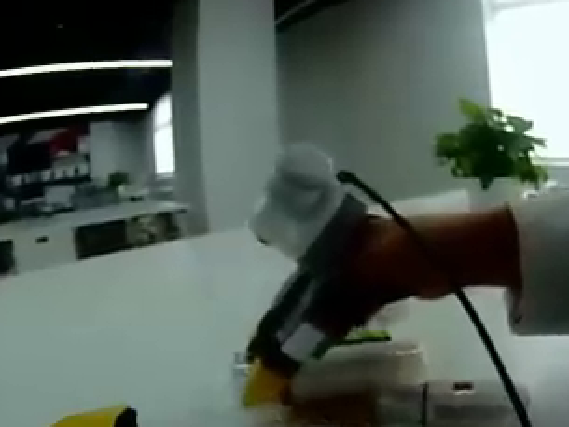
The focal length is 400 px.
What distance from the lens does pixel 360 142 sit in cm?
342.2

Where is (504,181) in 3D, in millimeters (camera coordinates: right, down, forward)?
(637, -99, 1026)

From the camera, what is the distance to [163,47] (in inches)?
175.04

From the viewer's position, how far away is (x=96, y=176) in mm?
4914

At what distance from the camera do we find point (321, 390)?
0.304m

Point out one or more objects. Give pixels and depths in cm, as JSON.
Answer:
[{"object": "pale bottle", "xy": [459, 403], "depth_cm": 25.0}, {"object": "potted plant", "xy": [487, 146], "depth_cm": 105.0}]

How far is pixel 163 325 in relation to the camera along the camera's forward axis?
535 millimetres

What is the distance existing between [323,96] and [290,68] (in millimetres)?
661

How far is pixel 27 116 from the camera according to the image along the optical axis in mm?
4376

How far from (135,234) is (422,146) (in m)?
2.485

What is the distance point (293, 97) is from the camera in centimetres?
408.3

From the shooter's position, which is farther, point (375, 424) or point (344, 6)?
point (344, 6)

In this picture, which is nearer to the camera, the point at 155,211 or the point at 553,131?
the point at 553,131

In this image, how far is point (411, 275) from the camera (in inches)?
10.01

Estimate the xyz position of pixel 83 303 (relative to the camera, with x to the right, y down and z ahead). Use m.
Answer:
(-0.379, 0.157, 0.653)

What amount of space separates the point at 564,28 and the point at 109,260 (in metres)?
2.753

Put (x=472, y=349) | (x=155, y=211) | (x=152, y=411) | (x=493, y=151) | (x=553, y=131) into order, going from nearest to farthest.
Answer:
(x=152, y=411) < (x=472, y=349) < (x=493, y=151) < (x=553, y=131) < (x=155, y=211)

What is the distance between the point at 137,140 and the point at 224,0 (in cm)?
291.3
